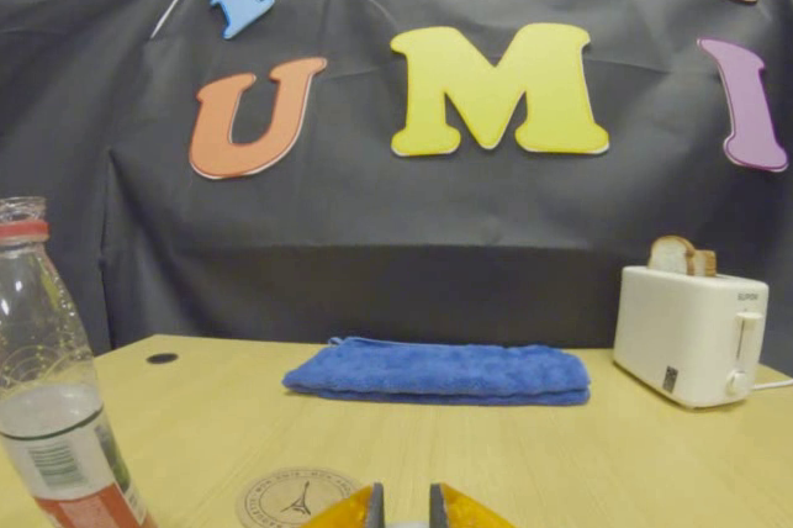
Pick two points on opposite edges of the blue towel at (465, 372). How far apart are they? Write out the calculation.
Real size ≈ 35.5 cm
Edge pixels: (299, 366), (589, 378)
Size in pixels = √((589 − 299)² + (378 − 366)²) = 290 px
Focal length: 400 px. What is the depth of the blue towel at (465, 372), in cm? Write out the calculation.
Distance from the camera = focal length × real size / size in pixels = 400 × 35.5 / 290 = 49.0 cm
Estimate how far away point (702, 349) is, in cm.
35.8
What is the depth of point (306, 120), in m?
0.652
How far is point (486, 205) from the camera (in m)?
0.597
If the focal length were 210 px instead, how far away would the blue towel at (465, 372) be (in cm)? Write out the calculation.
Distance from the camera = focal length × real size / size in pixels = 210 × 35.5 / 290 = 25.7 cm
